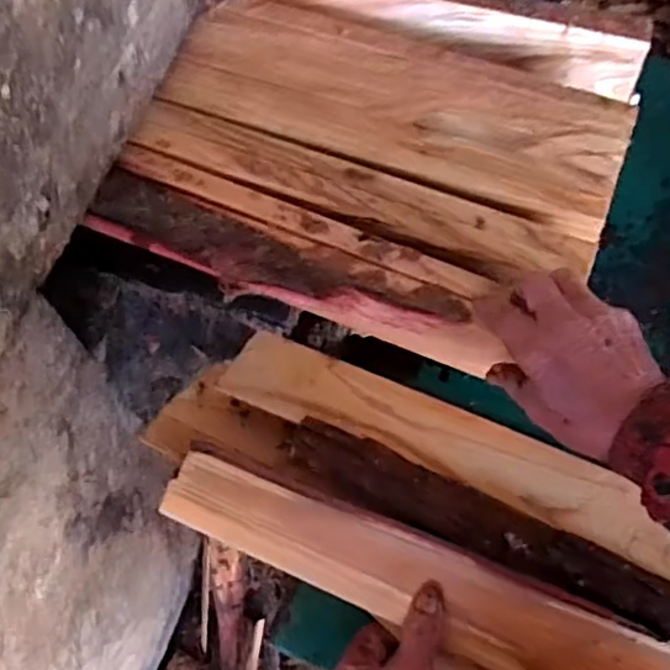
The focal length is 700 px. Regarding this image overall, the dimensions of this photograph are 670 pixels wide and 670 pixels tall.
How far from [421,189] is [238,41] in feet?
0.682

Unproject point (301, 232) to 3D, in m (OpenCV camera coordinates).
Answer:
(-0.025, -0.074, 0.526)

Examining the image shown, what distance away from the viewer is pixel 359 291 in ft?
1.722

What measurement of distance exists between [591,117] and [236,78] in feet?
0.948

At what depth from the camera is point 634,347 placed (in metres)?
0.423

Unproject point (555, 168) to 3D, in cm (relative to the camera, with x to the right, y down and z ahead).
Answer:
(17.1, -12.7, 56.1)

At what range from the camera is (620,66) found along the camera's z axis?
64.4 cm

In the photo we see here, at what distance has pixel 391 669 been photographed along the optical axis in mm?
434

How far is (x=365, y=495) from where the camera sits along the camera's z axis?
489mm

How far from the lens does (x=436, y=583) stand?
46.9 centimetres

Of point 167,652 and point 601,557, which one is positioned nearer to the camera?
point 601,557

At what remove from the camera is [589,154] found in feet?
1.855

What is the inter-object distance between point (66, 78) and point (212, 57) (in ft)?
0.582

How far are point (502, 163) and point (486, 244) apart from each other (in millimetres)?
80

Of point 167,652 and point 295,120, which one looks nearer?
point 295,120

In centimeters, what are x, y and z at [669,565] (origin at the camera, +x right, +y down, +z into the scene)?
(24.0, 16.7, 49.6)

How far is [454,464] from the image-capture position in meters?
0.534

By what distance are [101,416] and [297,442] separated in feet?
0.755

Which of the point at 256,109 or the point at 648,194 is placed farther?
the point at 648,194

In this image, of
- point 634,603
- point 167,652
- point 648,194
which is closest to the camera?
point 634,603

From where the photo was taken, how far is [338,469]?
1.629ft

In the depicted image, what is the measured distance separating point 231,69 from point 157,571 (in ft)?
2.352

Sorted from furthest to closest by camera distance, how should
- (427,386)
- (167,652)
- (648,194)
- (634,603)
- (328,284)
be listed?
(167,652), (648,194), (427,386), (328,284), (634,603)
